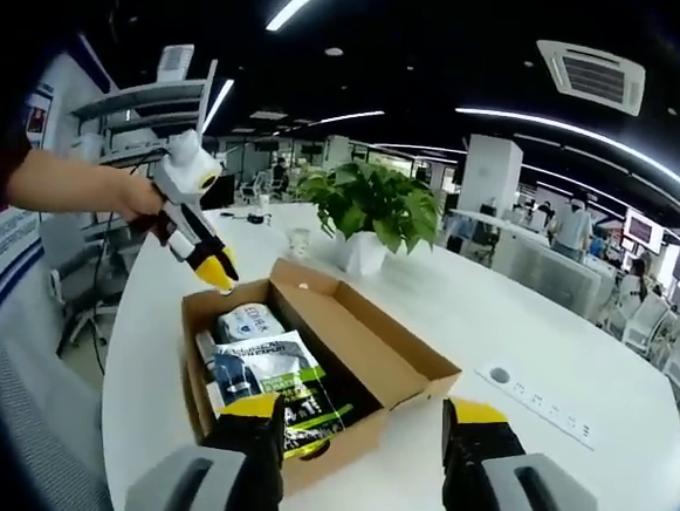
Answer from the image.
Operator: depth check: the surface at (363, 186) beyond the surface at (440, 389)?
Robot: yes
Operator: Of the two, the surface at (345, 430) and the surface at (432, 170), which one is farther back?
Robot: surface at (432, 170)
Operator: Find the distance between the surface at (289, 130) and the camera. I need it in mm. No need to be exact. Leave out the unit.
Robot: 6141
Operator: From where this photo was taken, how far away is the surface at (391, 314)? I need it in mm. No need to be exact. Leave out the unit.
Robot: 498
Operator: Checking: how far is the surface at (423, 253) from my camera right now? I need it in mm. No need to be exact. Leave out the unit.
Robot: 939
